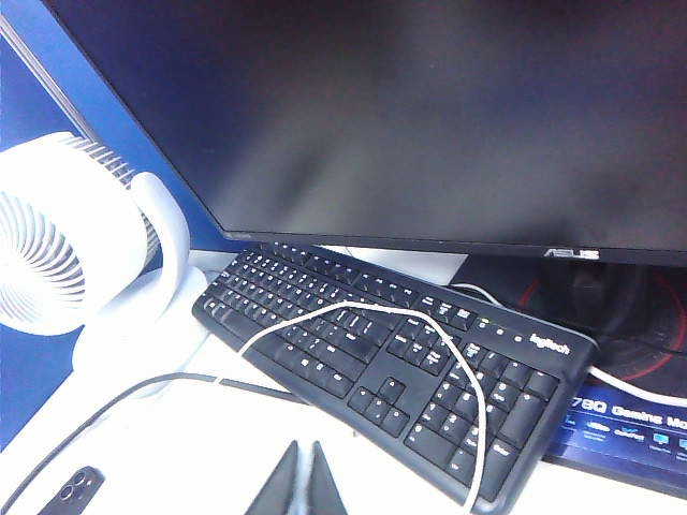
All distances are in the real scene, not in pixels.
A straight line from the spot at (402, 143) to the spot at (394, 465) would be two hundred fifty-six millimetres long.
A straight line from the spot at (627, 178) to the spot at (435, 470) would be two hundred twenty-six millimetres long.
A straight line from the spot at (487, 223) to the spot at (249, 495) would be three hundred five millimetres long.
